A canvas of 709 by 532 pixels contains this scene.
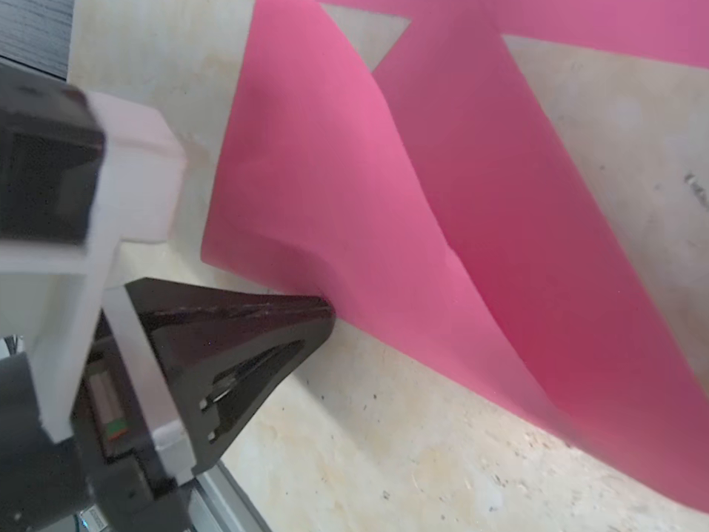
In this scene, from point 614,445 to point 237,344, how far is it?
130 mm

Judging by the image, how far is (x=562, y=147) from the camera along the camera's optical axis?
0.502 ft

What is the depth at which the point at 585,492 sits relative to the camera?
149 mm

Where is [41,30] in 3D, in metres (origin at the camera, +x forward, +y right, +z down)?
(0.519, -0.301, -0.212)

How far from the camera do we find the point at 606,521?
144mm

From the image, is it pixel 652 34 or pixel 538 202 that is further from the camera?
pixel 538 202

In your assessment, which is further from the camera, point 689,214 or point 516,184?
point 516,184

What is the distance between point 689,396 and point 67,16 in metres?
0.60

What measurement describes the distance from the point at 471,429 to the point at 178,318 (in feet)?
0.37

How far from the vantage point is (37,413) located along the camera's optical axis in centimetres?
15.8

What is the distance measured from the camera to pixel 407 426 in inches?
7.89

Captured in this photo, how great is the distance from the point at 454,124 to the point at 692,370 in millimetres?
107

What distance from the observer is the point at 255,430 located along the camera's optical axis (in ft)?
0.91

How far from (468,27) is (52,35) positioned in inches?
19.74

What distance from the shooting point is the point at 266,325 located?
195mm

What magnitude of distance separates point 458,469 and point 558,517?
39 millimetres

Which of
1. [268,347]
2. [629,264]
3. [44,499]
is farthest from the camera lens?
[268,347]

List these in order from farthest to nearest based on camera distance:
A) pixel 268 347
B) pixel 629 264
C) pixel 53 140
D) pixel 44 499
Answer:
pixel 268 347, pixel 44 499, pixel 629 264, pixel 53 140

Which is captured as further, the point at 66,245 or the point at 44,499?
the point at 44,499

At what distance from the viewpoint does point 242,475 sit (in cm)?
28.9

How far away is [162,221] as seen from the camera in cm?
13.6

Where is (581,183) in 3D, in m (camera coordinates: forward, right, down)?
(0.149, 0.071, -0.023)

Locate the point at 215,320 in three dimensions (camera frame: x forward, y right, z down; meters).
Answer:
(0.185, -0.049, 0.019)
